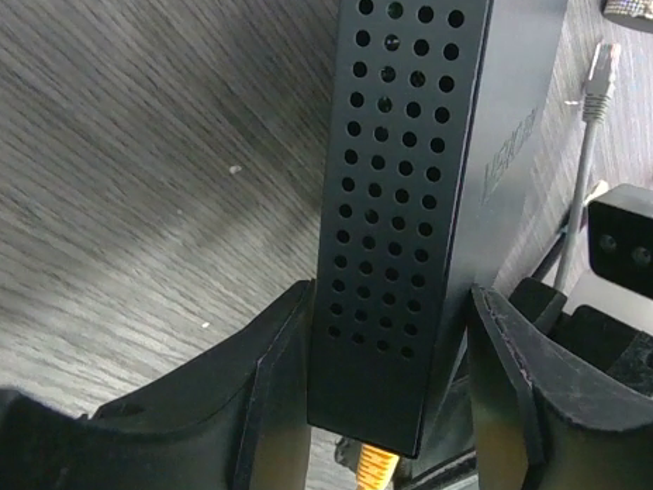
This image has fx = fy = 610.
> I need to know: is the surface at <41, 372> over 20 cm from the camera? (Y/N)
N.
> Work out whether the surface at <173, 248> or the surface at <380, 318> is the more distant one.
The surface at <173, 248>.
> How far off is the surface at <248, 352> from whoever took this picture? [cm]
9.9 cm.
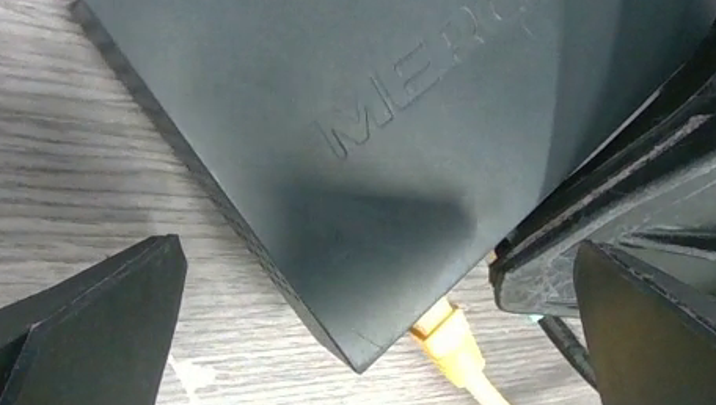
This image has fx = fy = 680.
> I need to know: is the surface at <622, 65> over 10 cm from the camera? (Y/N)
Y.
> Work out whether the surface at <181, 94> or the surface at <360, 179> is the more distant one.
The surface at <360, 179>.
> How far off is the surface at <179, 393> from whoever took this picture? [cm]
17.7 cm.
